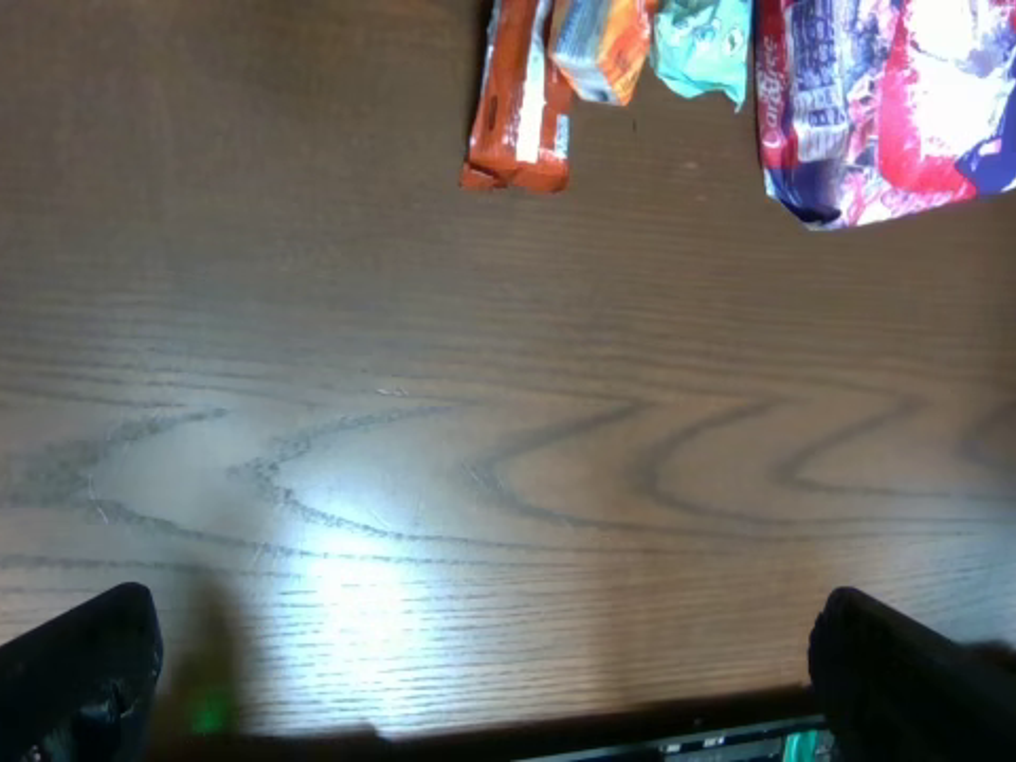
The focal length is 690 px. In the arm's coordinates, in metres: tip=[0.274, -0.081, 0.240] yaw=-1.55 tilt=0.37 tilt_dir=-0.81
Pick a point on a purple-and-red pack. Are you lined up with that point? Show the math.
Purple-and-red pack: at (896, 81)
Where the gripper would land: (334, 344)
Offset right in the image ≈ 0.246 m
Offset up in the image ≈ 0.124 m
Image right, in the arm's axes = (cos(yaw), sin(yaw)) = (cos(-1.55), sin(-1.55)) = (0.021, -1.000)
Image up, in the arm's axes = (-sin(yaw), cos(yaw)) = (1.000, 0.021)
Move = offset right × image right + offset up × image up = 0.246 × (0.021, -1.000) + 0.124 × (1.000, 0.021) = (0.129, -0.243) m
Target = tip + move = (0.274, -0.081) + (0.129, -0.243) = (0.403, -0.324) m
Length of the move = √(0.129² + (-0.243)²) = 0.275 m
Lined up (within 0.02 m)? 0.275 ≥ 0.02, so no
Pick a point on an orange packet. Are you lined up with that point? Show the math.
Orange packet: at (521, 128)
Where the gripper would land: (334, 344)
Offset right in the image ≈ 0.082 m
Offset up in the image ≈ 0.100 m
Image right, in the arm's axes = (cos(yaw), sin(yaw)) = (cos(-1.55), sin(-1.55)) = (0.021, -1.000)
Image up, in the arm's axes = (-sin(yaw), cos(yaw)) = (1.000, 0.021)
Move = offset right × image right + offset up × image up = 0.082 × (0.021, -1.000) + 0.100 × (1.000, 0.021) = (0.102, -0.080) m
Target = tip + move = (0.274, -0.081) + (0.102, -0.080) = (0.376, -0.161) m
Length of the move = √(0.102² + (-0.080)²) = 0.130 m
Lined up (within 0.02 m)? 0.130 ≥ 0.02, so no
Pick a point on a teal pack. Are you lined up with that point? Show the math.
Teal pack: at (699, 51)
Where the gripper would land: (334, 344)
Offset right in the image ≈ 0.157 m
Offset up in the image ≈ 0.134 m
Image right, in the arm's axes = (cos(yaw), sin(yaw)) = (cos(-1.55), sin(-1.55)) = (0.021, -1.000)
Image up, in the arm's axes = (-sin(yaw), cos(yaw)) = (1.000, 0.021)
Move = offset right × image right + offset up × image up = 0.157 × (0.021, -1.000) + 0.134 × (1.000, 0.021) = (0.137, -0.154) m
Target = tip + move = (0.274, -0.081) + (0.137, -0.154) = (0.411, -0.235) m
Length of the move = √(0.137² + (-0.154)²) = 0.206 m
Lined up (within 0.02 m)? 0.206 ≥ 0.02, so no
